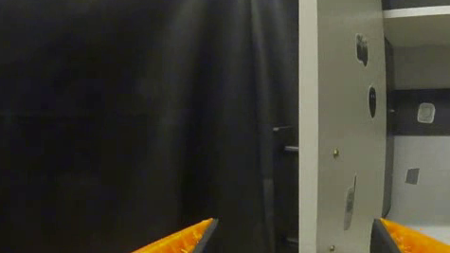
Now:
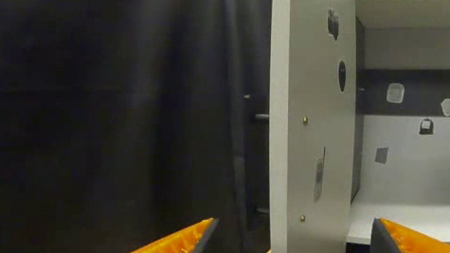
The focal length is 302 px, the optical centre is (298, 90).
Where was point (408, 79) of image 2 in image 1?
[439, 98]
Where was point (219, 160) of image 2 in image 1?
[248, 180]
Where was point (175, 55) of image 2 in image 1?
[203, 76]
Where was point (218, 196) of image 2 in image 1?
[245, 220]
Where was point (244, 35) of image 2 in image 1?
[272, 55]
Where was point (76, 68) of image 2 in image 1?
[102, 91]
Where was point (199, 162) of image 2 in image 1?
[228, 182]
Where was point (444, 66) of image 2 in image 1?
out of view
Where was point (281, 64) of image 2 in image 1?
[310, 96]
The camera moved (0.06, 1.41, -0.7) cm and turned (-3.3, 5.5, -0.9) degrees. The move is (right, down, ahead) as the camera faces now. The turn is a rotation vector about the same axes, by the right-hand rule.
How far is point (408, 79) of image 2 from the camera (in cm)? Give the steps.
Same point in image 1: (439, 98)
Lens distortion: too large to triangulate
Depth by eye ≈ 60.4 cm
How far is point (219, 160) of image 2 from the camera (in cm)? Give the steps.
Same point in image 1: (248, 180)
Lens distortion: too large to triangulate
Depth by eye ≈ 90.4 cm
